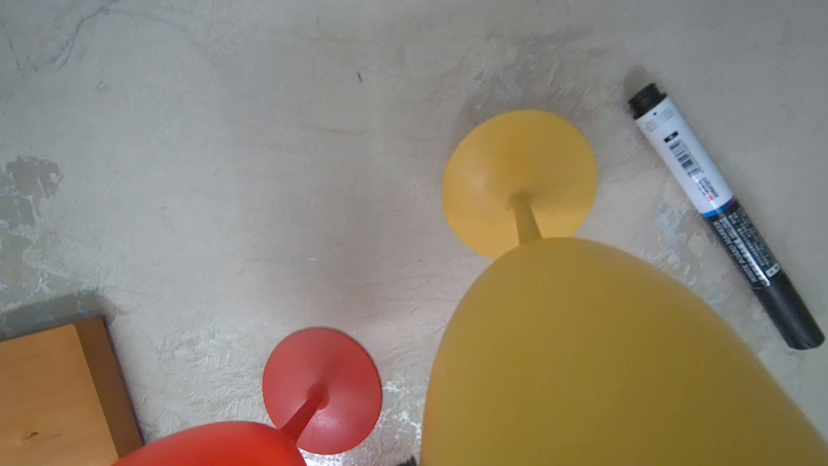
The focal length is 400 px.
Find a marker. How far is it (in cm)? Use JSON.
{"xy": [720, 212], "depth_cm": 19.4}
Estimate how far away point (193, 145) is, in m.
0.235
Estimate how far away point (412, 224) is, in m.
0.226
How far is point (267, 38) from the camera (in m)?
0.222
